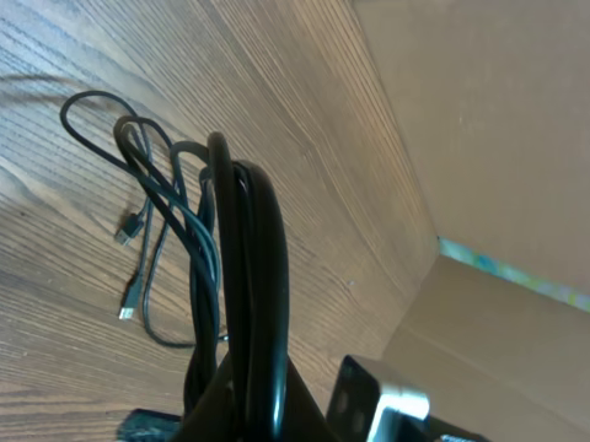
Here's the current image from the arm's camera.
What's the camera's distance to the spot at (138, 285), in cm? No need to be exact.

39cm

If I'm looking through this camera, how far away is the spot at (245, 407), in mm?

65mm

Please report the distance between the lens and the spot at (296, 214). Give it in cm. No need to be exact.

55cm

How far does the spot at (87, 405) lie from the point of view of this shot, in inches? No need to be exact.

16in

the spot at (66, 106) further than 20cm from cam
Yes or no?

Yes

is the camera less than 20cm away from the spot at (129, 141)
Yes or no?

No

